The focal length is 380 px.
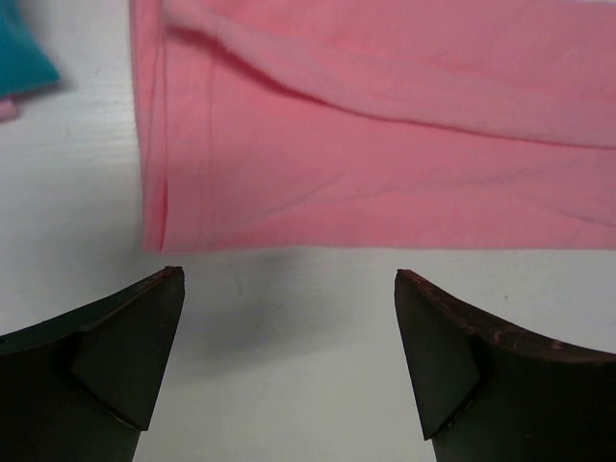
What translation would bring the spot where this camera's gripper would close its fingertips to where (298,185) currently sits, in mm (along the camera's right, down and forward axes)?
(4, -47, 80)

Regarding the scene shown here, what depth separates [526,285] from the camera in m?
0.30

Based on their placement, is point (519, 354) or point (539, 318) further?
point (539, 318)

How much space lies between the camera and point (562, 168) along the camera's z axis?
28.2 cm

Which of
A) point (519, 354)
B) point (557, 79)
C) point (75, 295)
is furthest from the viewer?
point (557, 79)

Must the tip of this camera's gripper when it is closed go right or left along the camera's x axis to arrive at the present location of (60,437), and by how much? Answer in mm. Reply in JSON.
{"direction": "left", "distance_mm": 44}

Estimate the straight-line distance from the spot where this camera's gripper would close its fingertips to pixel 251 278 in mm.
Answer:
88

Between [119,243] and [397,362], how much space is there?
0.21m

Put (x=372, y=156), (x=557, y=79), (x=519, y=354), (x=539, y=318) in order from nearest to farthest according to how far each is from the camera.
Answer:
1. (x=519, y=354)
2. (x=372, y=156)
3. (x=557, y=79)
4. (x=539, y=318)

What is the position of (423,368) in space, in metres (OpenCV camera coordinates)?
(0.037, 0.040, 0.113)

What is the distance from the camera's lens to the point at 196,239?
21.7cm

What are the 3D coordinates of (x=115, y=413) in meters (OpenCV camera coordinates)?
(-0.048, 0.047, 0.097)

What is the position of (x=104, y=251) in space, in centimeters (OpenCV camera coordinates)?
(-10.8, 0.9, 20.7)

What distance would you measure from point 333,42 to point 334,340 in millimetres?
188

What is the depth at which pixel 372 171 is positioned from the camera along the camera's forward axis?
0.789 ft

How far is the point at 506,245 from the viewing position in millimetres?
281

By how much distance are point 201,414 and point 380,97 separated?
0.757 ft

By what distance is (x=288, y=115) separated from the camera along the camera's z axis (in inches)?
8.62

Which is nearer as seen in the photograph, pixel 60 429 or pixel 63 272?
pixel 60 429

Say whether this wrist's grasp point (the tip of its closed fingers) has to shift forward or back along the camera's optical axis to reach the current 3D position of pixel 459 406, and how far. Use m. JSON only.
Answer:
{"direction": "back", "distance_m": 0.062}

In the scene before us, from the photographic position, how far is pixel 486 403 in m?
0.07

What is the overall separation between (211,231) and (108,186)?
0.194 feet

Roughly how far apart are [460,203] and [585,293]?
0.525 feet

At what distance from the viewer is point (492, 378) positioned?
0.237 ft

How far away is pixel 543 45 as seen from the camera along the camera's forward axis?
0.840 ft

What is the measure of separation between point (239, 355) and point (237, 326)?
0.79 inches

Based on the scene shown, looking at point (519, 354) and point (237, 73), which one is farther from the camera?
point (237, 73)
